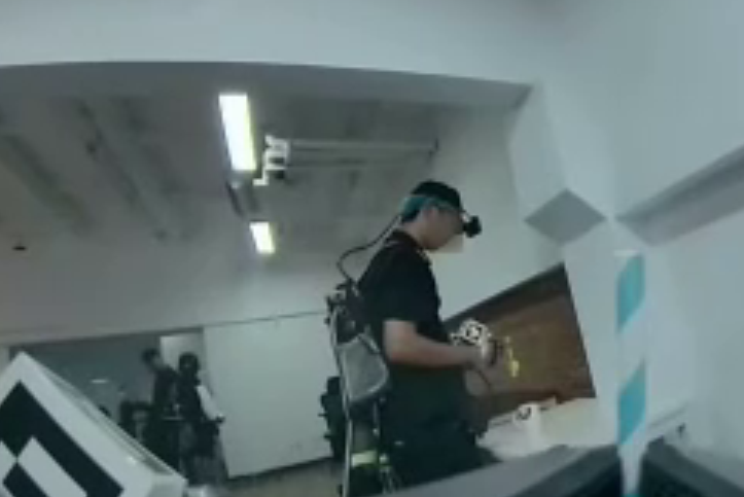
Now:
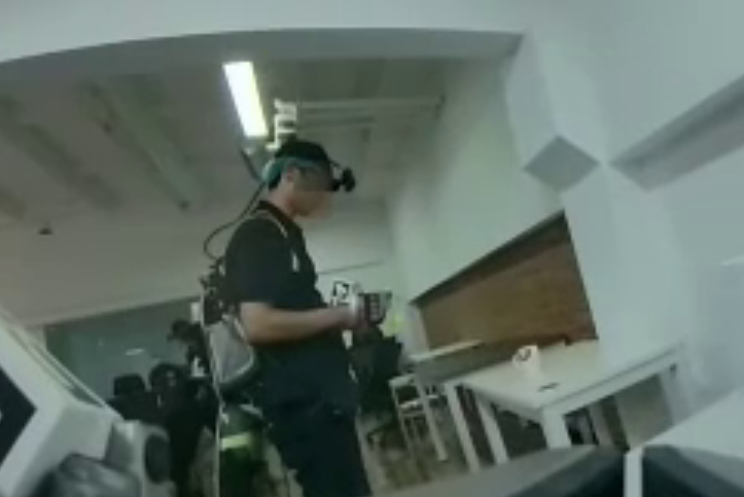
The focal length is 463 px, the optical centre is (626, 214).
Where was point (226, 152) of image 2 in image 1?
[211, 184]
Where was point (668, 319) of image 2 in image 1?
[672, 378]
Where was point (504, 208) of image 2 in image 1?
[496, 259]
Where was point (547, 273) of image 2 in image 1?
[539, 326]
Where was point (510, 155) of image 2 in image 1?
[511, 206]
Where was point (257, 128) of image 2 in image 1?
[246, 162]
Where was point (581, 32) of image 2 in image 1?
[591, 87]
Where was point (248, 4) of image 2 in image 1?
[256, 36]
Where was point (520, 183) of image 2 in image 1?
[517, 235]
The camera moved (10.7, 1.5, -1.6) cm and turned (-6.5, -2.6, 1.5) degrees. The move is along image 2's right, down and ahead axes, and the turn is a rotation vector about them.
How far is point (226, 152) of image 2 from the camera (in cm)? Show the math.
In image 1: (211, 184)
Lens distortion: too large to triangulate
Depth by eye ≈ 446.9 cm
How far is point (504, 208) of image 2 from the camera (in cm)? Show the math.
In image 1: (496, 259)
Lens distortion: small
With the camera's turn undone = (496, 259) rotated by (6.5, 2.6, -1.5) degrees = (520, 209)
Disparity in x = 520 - 504 = 16 px
Pixels from centre = 520 - 626 = -106 px
Depth = (focal length · move right - pixels from centre · move ahead) / disparity = (463 · 10.7 - (-106) · (-1.6)) / 16 = (4954.1 - 169.6) / 16 = 4784.5 / 16 = 299.0 cm
